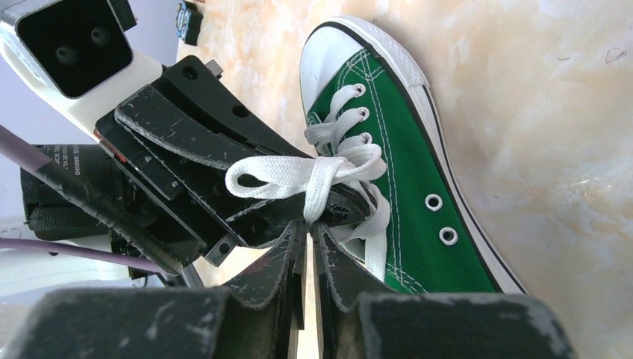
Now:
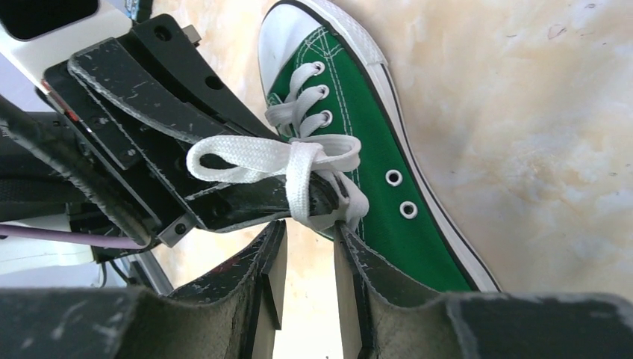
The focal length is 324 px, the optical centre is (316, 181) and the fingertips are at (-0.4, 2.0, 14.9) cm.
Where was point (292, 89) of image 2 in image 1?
[332, 110]
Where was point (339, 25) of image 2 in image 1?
[381, 47]
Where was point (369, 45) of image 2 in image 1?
[410, 67]
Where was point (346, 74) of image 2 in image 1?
[387, 96]
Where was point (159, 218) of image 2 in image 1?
[204, 241]
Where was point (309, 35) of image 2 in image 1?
[351, 57]
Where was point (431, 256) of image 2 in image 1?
[471, 285]
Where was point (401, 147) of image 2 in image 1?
[442, 171]
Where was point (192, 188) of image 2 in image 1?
[232, 210]
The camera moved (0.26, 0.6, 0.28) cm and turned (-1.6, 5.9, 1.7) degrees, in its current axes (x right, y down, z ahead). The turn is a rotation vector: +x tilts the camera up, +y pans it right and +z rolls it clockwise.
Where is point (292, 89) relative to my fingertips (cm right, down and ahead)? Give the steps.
In image 1: (332, 110)
Lens distortion: small
With the camera's turn undone = (332, 110) rotated by (1.6, -5.9, -1.7) degrees = (296, 100)
Disparity in y = 100 - 89 = 11 px
Pixels from centre = 100 - 181 = -81 px
Depth = (focal length × move down - pixels from centre × move ahead) / disparity = (324 × 0.6 - (-81) × 0.28) / 11 = (194.4 - (-22.68)) / 11 = 217.08 / 11 = 19.7 cm
Right of the camera = (x - centre x) × depth / focal length = (292 - 316) × 19.7 / 324 = -1.5 cm
Down from the camera = (y - centre y) × depth / focal length = (89 - 181) × 19.7 / 324 = -5.6 cm
Offset = (right, down, depth) - fingertips = (-1.5, -5.6, 19.7) - (-0.4, 2.0, 14.9) = (-1.1, -7.6, 4.8) cm
Between the fingers? no
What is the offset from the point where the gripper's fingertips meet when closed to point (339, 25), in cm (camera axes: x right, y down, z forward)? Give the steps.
In image 1: (381, 47)
Lens distortion: small
With the camera's turn undone = (381, 47) rotated by (1.6, -5.9, -1.7) degrees = (343, 37)
Disparity in y = 37 - 25 = 12 px
Pixels from centre = 37 - 181 = -144 px
Depth = (focal length × move down - pixels from centre × move ahead) / disparity = (324 × 0.6 - (-144) × 0.28) / 12 = (194.4 - (-40.32)) / 12 = 234.72 / 12 = 19.6 cm
Right of the camera = (x - centre x) × depth / focal length = (339 - 316) × 19.6 / 324 = 1.4 cm
Down from the camera = (y - centre y) × depth / focal length = (25 - 181) × 19.6 / 324 = -9.4 cm
Offset = (right, down, depth) - fingertips = (1.4, -9.4, 19.6) - (-0.4, 2.0, 14.9) = (1.8, -11.4, 4.7) cm
Between the fingers? no
